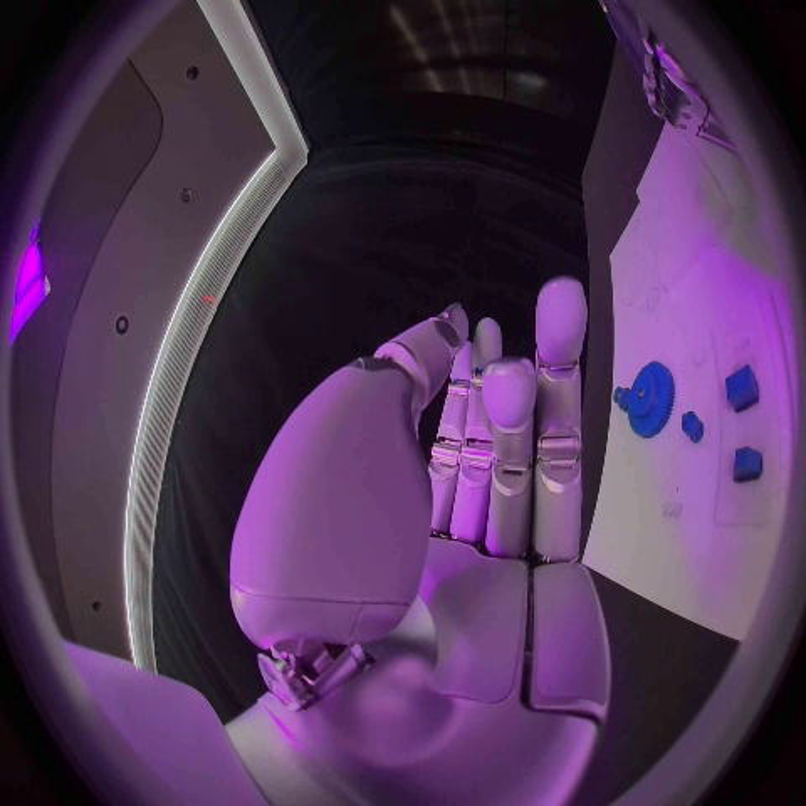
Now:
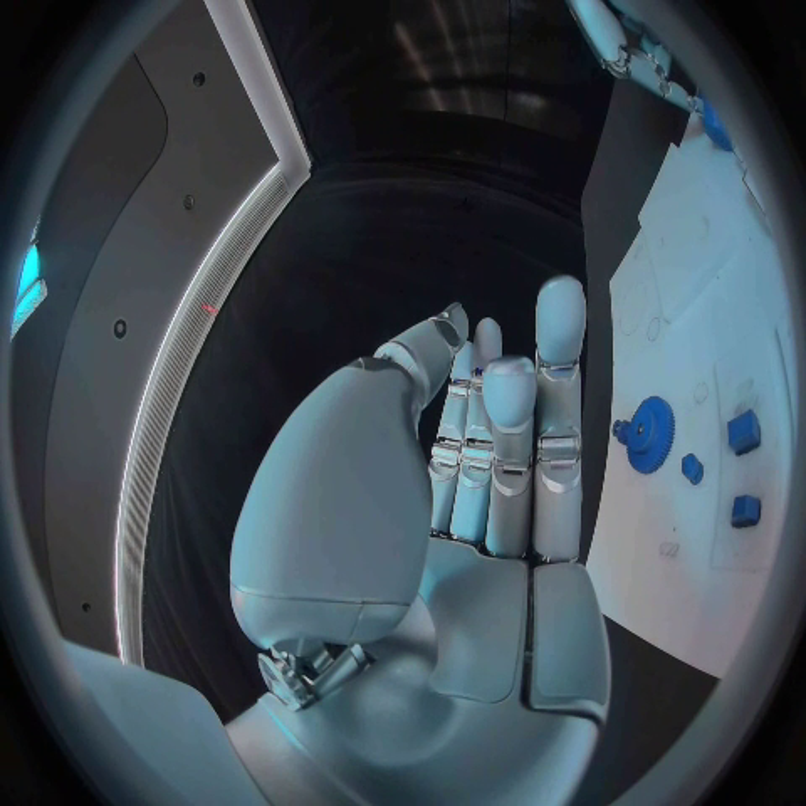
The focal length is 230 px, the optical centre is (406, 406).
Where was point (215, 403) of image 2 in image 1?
[219, 393]
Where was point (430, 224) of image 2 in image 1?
[430, 204]
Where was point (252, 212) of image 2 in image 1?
[250, 201]
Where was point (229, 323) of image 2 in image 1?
[230, 312]
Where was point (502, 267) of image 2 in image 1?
[503, 246]
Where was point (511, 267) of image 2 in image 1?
[512, 246]
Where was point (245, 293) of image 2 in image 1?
[246, 281]
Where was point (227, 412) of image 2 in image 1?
[231, 400]
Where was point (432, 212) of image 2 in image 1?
[431, 193]
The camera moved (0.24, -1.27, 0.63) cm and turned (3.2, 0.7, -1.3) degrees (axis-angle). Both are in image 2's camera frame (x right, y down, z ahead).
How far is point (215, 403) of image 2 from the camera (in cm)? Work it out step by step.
In image 1: (219, 393)
Lens distortion: too large to triangulate
Estimated depth ≈ 85.5 cm
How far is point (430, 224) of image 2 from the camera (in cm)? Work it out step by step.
In image 1: (430, 204)
Lens distortion: too large to triangulate
Estimated depth ≈ 84.0 cm
